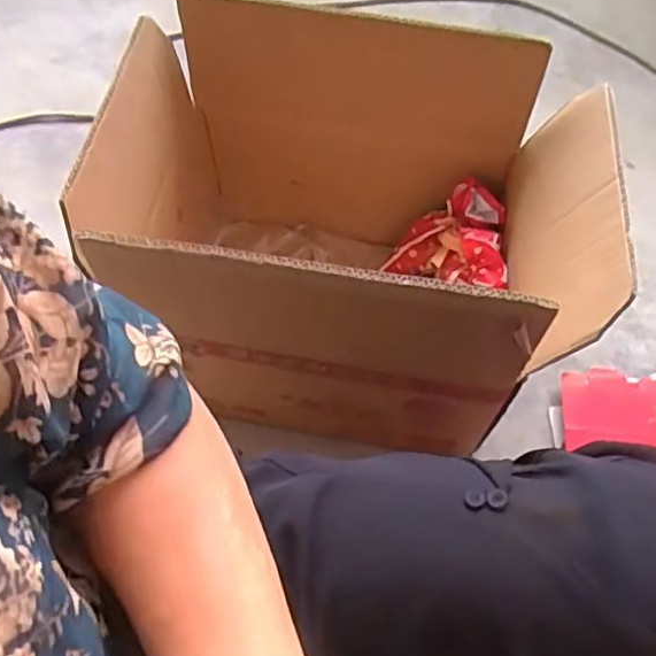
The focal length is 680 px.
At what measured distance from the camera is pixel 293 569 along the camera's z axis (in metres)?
0.353

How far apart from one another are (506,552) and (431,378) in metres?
0.324

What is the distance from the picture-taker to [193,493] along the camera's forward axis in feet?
0.972

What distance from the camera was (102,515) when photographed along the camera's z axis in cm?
28.6

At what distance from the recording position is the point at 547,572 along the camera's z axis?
0.324 meters

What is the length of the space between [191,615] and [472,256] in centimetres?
52.6

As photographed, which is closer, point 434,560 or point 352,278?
point 434,560

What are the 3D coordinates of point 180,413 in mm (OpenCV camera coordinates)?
(-63, 36, 302)

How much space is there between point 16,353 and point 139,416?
6.4cm

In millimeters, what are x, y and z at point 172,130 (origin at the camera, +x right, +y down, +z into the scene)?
(-173, -222, 763)

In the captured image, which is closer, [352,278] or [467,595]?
[467,595]

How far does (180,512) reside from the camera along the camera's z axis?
0.290 m

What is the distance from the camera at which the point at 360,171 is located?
32.85 inches

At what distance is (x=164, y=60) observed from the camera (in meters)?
0.691

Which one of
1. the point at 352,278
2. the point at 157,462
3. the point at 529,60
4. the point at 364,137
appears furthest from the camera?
the point at 364,137

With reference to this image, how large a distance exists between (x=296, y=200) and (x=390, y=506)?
0.594 metres

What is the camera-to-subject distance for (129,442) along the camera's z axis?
0.284 metres

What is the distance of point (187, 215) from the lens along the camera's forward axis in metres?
0.838

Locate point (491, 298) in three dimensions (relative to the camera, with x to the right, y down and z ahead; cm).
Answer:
(12.3, -2.3, 50.8)

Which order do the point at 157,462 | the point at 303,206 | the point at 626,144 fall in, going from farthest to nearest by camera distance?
1. the point at 626,144
2. the point at 303,206
3. the point at 157,462

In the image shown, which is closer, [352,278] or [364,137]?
[352,278]

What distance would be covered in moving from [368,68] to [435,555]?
0.506 metres

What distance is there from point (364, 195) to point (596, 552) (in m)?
0.618
